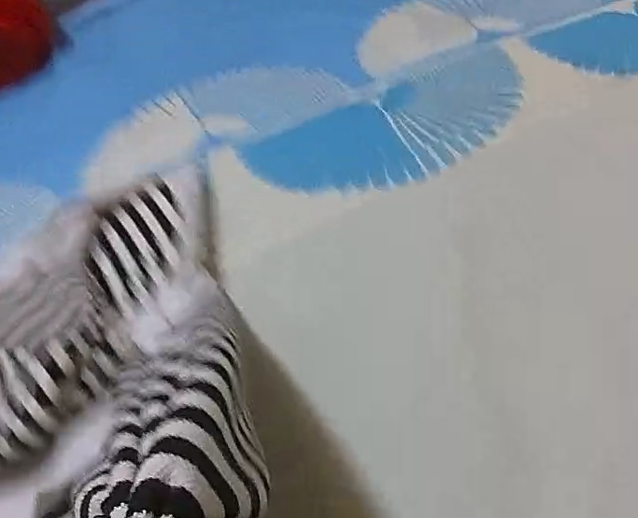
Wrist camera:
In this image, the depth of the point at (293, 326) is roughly 44.2cm.
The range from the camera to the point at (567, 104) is 54.6cm.
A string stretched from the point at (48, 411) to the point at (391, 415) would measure 19.5cm.
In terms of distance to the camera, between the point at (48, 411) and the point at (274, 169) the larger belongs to the point at (274, 169).
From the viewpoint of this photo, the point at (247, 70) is 74.0cm away.
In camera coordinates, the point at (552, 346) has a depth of 37.7cm.
